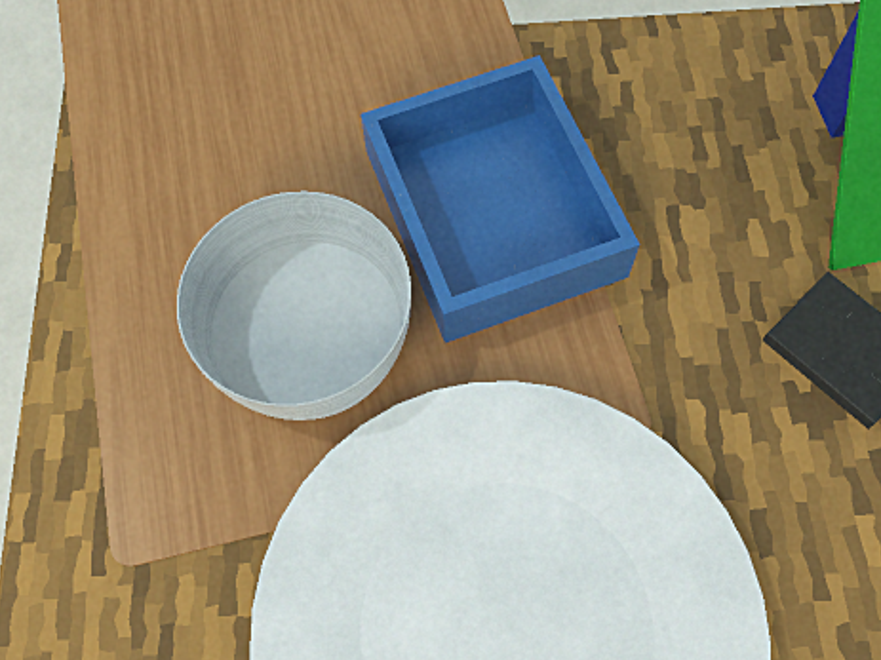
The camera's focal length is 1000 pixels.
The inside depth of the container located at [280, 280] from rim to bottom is 0.048m.
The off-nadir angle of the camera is 22 deg.
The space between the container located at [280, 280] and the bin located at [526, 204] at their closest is 0.010m.
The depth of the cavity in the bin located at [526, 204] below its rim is 0.035m.
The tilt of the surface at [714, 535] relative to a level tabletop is 7 deg.
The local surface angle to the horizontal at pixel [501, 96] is 90 deg.
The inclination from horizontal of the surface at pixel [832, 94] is 90 deg.
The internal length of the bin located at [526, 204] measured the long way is 0.127m.
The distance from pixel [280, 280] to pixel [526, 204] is 0.158m.
